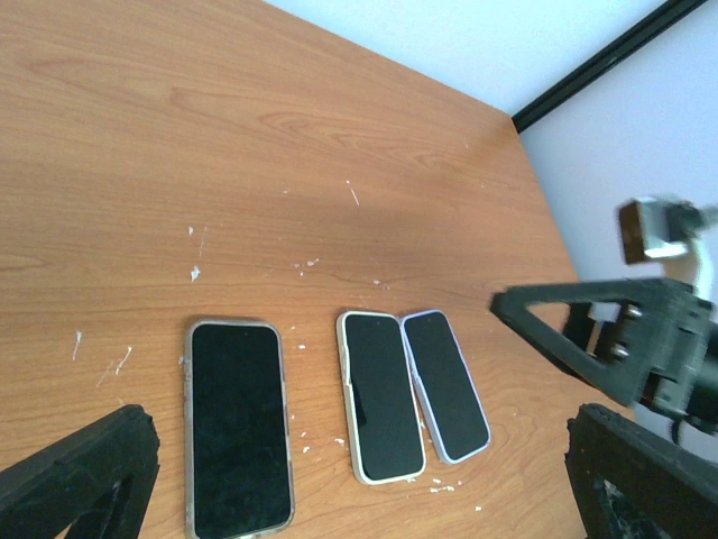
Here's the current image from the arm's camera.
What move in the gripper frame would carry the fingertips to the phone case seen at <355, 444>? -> Left 0.2 in, down 8.4 in, forward 7.9 in.
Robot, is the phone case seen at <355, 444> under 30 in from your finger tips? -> Yes.
